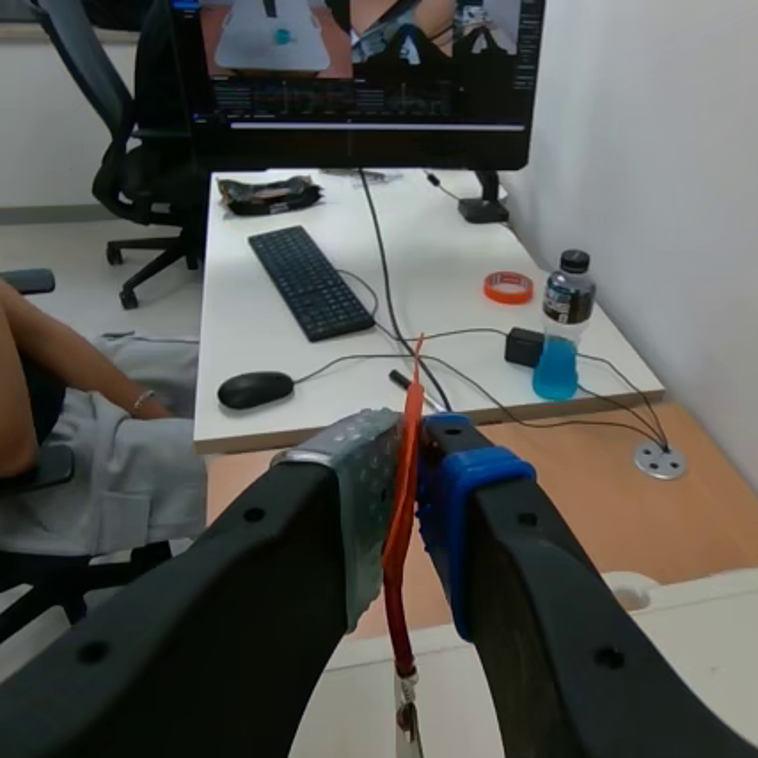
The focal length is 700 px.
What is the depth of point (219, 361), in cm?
103.3
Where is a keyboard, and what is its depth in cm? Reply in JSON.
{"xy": [329, 311], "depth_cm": 113.8}
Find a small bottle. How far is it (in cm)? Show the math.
Position in the image: (568, 300)
Opposite edges: (543, 321), (585, 329)
Size in pixels = sqrt((585 - 543)**2 + (329 - 321)**2) = 43 px
Physical size ~ 5.9 cm
Distance = focal length * physical size / size in pixels = 700 * 5.9 / 43 = 96.0 cm
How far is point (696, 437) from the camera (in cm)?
99.3
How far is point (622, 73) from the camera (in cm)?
110.8
